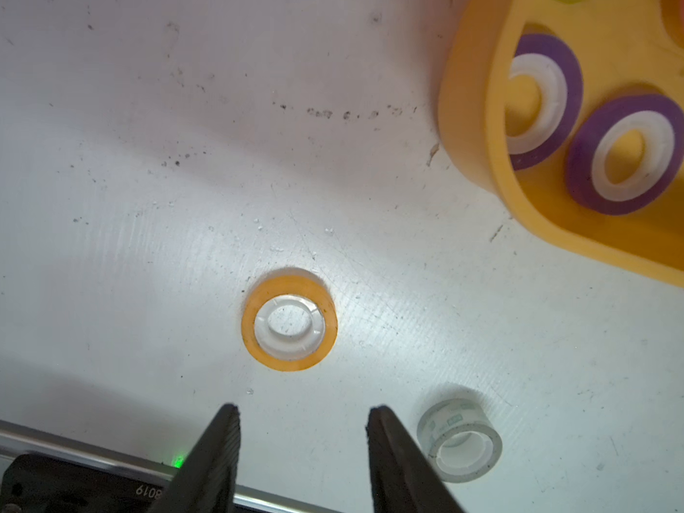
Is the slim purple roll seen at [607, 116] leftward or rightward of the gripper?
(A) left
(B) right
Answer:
(B) right
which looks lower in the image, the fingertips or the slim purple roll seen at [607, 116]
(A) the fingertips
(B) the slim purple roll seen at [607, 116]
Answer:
(A) the fingertips
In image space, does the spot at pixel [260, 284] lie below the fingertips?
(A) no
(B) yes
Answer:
(A) no
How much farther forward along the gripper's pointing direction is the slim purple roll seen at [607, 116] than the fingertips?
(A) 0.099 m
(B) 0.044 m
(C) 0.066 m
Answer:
(A) 0.099 m
